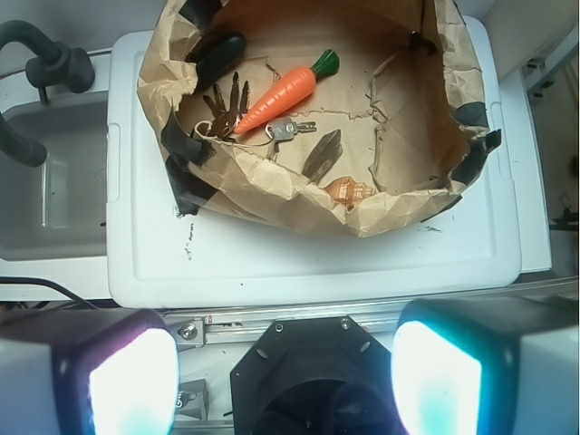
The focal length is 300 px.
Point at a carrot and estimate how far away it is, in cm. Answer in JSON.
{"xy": [296, 85], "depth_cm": 28.7}
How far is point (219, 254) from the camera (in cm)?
30.5
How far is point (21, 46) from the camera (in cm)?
31.9
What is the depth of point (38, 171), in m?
0.367
